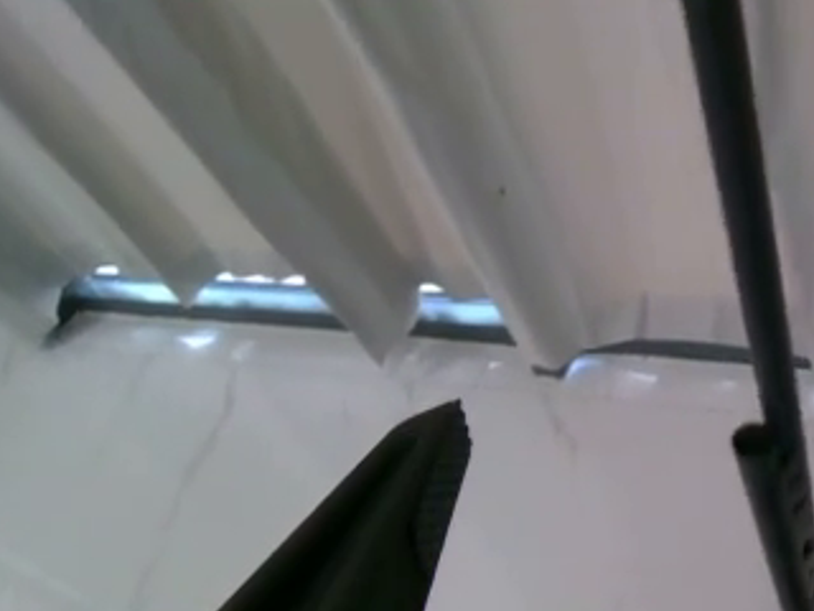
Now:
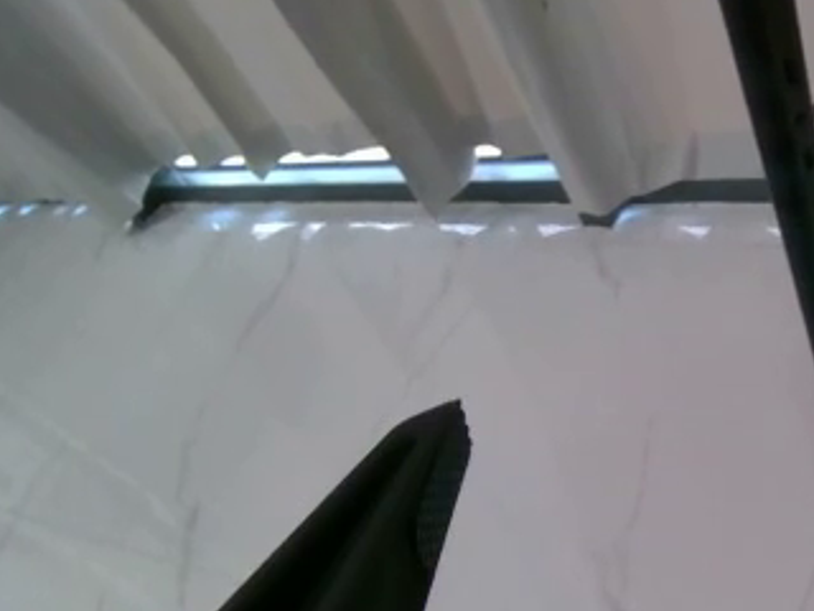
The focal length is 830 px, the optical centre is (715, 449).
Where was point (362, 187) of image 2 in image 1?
[295, 314]
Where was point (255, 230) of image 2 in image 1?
[184, 351]
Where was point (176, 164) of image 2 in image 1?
[94, 273]
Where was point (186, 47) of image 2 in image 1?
[112, 180]
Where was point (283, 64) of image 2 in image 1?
[218, 201]
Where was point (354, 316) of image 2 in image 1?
[304, 465]
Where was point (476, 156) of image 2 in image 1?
[421, 295]
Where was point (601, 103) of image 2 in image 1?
[554, 268]
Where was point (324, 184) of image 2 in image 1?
[256, 308]
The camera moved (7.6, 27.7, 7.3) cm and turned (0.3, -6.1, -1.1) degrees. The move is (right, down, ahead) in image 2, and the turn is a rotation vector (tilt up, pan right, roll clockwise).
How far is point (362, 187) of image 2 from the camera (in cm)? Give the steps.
Match in image 1: (295, 314)
Lens distortion: small
Corrected for the turn = (295, 314) rotated by (-0.3, 6.1, 1.1) degrees = (403, 318)
Disparity in y = 318 - 187 = 131 px
Pixels from centre = 318 - 449 = -131 px
Depth = (focal length * move down - pixels from centre * move ahead) / disparity = (830 * 27.7 - (-131) * 7.3) / 131 = (22991 - (-956.3)) / 131 = 23947.3 / 131 = 182.8 cm
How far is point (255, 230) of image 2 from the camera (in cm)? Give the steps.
Match in image 1: (184, 351)
Lens distortion: small
Corrected for the turn = (184, 351) rotated by (-0.3, 6.1, 1.1) degrees = (303, 352)
Disparity in y = 352 - 230 = 122 px
Pixels from centre = 352 - 449 = -97 px
Depth = (focal length * move down - pixels from centre * move ahead) / disparity = (830 * 27.7 - (-97) * 7.3) / 122 = (22991 - (-708.1)) / 122 = 23699.1 / 122 = 194.3 cm
